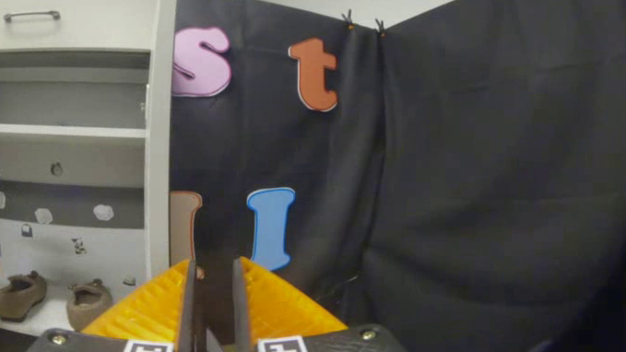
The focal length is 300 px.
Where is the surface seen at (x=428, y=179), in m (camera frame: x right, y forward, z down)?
(0.380, 0.920, 0.023)

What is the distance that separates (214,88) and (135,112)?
0.234 meters

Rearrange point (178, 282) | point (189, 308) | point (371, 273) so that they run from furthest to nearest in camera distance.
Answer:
point (371, 273) → point (178, 282) → point (189, 308)

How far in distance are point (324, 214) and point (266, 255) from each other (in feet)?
0.762

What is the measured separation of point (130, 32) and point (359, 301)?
3.817 ft

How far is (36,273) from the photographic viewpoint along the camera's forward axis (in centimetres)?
48.3

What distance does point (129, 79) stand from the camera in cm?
56.4

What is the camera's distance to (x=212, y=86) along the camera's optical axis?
0.746 metres

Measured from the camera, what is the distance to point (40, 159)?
49.9cm

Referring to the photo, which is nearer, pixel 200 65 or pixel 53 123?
pixel 53 123

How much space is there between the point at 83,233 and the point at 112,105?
0.394 m

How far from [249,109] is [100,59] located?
0.463m

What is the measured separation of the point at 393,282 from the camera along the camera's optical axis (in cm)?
93.7

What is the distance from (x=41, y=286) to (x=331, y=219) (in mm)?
871

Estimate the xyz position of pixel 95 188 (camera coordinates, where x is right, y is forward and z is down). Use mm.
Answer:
(-524, 586, 52)

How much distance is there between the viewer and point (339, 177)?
3.185 feet

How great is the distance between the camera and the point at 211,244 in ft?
2.508

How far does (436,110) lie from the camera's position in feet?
3.033

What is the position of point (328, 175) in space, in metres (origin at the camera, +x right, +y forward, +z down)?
(0.052, 0.963, -0.001)

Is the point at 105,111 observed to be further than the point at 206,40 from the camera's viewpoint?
No

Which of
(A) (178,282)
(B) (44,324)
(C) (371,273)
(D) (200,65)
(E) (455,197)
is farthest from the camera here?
(C) (371,273)

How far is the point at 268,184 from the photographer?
0.845 m

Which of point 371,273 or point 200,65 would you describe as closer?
point 200,65
